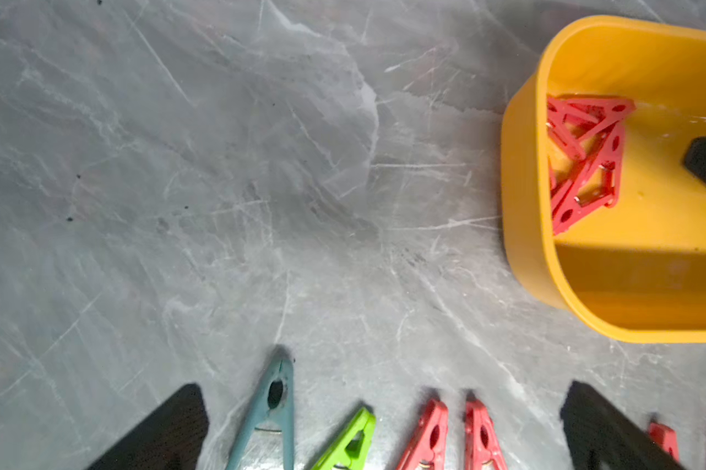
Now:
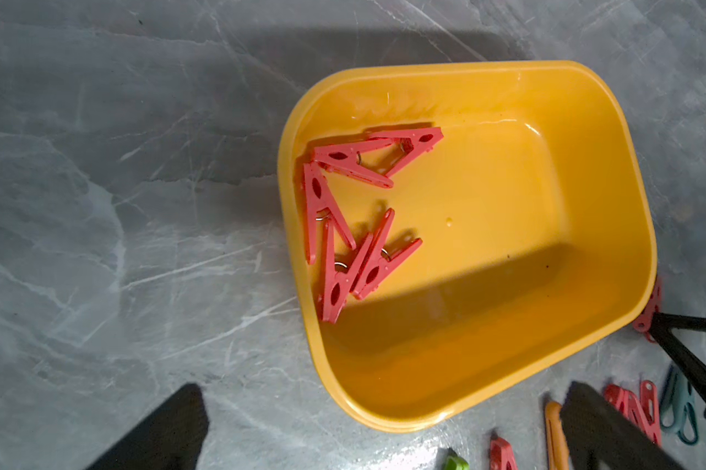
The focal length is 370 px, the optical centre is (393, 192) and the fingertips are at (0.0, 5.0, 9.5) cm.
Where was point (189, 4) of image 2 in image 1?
out of view
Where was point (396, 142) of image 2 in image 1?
[593, 110]
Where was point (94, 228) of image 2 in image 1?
[361, 116]
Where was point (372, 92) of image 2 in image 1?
[605, 48]
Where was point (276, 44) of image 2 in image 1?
[509, 6]
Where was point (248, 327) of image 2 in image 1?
[452, 228]
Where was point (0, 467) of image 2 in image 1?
[279, 265]
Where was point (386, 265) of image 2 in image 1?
[579, 209]
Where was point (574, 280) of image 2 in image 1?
out of view
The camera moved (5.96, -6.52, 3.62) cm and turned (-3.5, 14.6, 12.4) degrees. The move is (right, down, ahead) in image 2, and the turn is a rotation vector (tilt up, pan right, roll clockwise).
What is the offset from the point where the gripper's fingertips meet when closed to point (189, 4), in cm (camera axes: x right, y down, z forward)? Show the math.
Same point in image 1: out of view, so can't triangulate
Depth by eye ≈ 22.1 cm
Right of the camera ≈ -12.2 cm
Down from the camera ≈ -10.5 cm
Offset = (right, down, depth) − fingertips = (-12.2, -10.5, 22.1) − (0.0, 5.0, 9.5) = (-12.2, -15.5, 12.6) cm
Would the fingertips close on that exact spot? no
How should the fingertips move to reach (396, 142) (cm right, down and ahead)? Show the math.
Same point in image 1: (593, 110)
Lens distortion: small
Corrected for the turn = (593, 110) rotated by (3.5, -14.6, -12.4) degrees = (465, 66)
Disparity in y = 66 − 142 = -76 px
Pixels from centre = 66 − 192 = -126 px
Depth = (focal length × move down − pixels from centre × move ahead) / disparity = (370 × (-6.52) − (-126) × 3.62) / (-76) = (-2412.4 − (-456.12)) / (-76) = -1956.28 / (-76) = 25.7 cm
Right of the camera ≈ 0.3 cm
Down from the camera ≈ -3.2 cm
Offset = (right, down, depth) − fingertips = (0.3, -3.2, 25.7) − (0.0, 5.0, 9.5) = (0.3, -8.2, 16.2) cm
Would the fingertips close on that exact spot? no
